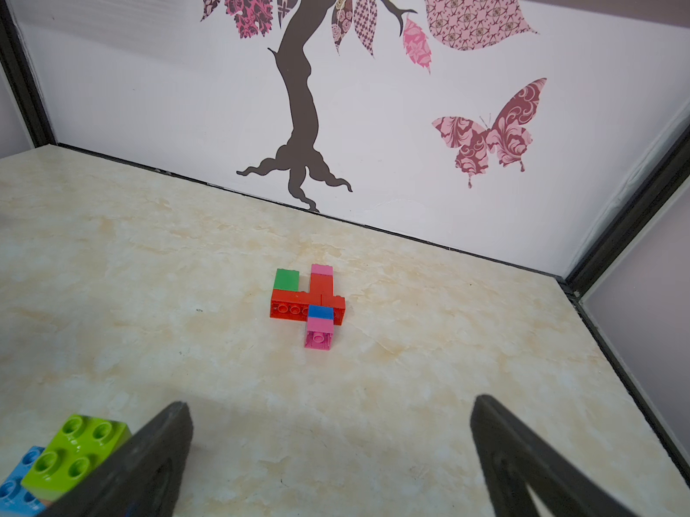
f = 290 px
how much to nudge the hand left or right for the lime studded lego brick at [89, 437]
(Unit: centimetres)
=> Laterally, the lime studded lego brick at [89, 437] lies away from the gripper tips by 13.3 centimeters to the left.
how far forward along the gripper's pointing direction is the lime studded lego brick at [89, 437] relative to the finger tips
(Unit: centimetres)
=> Only counting the approach direction, the lime studded lego brick at [89, 437] is forward of the fingertip plane by 3.6 centimeters.
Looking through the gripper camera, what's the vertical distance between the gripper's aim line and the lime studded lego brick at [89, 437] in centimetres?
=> To line the gripper up with the lime studded lego brick at [89, 437] in its own frame, it must move 6.8 centimeters down.
